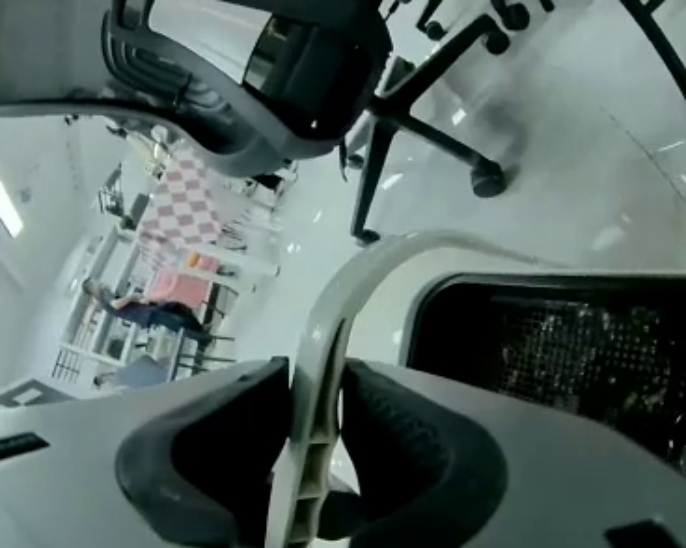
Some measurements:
Q1. Distance of the point at (x=120, y=358) from the lens?
A) 293 cm
B) 190 cm
A1. A)

Q2. In this image, is the point at (x=217, y=97) over 30 cm away from the camera?
A) Yes
B) No
A2. A)

Q3. Tell me how far it is between the point at (x=532, y=161) and the point at (x=440, y=159).
A) 256 cm
B) 25 cm
C) 54 cm
D) 118 cm
A3. B)

Q4. Who's closer to the camera, the point at (x=550, y=166) or the point at (x=297, y=323)?
A) the point at (x=550, y=166)
B) the point at (x=297, y=323)
A4. A)

Q5. Can you tell me whether the point at (x=440, y=159) or the point at (x=233, y=13) is closer to the camera?
A) the point at (x=440, y=159)
B) the point at (x=233, y=13)
A5. B)

Q6. what depth is the point at (x=532, y=161) at
A) 43 cm
B) 23 cm
A6. A)

Q7. What distance is there between the point at (x=233, y=13) and the point at (x=550, y=166)?
A) 79 cm
B) 173 cm
C) 54 cm
D) 117 cm
A7. C)

